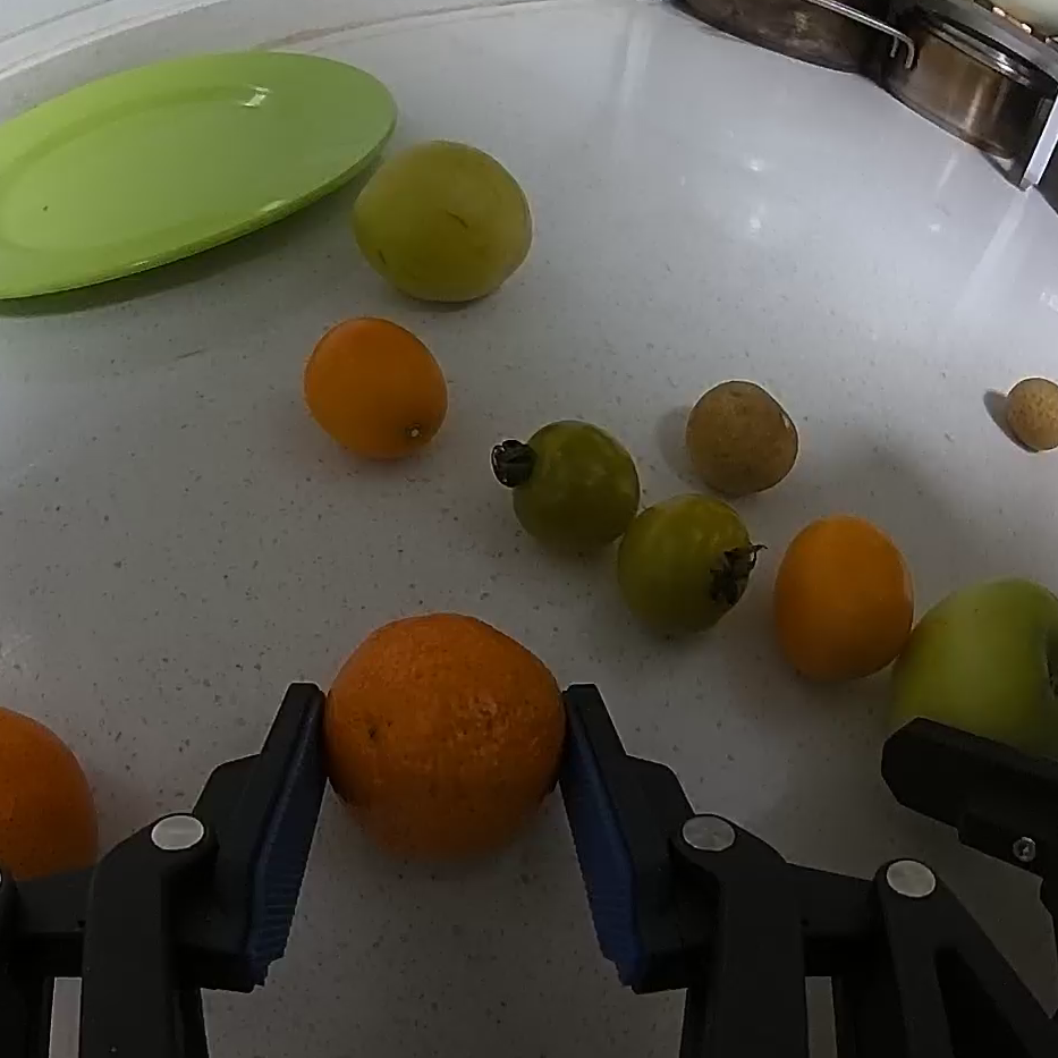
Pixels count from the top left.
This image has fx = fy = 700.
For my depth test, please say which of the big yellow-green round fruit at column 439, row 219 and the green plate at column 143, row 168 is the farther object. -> The green plate
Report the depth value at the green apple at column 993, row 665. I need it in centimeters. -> 9.6cm
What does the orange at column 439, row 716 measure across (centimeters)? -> 3.7cm
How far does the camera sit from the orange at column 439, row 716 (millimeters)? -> 99mm
